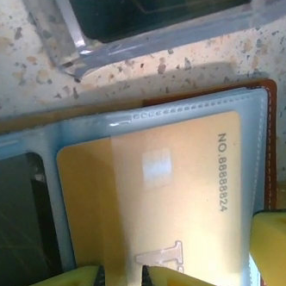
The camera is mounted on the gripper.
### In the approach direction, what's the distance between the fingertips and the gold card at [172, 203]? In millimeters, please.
12 mm

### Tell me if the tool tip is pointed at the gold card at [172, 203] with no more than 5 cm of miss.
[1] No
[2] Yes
[2]

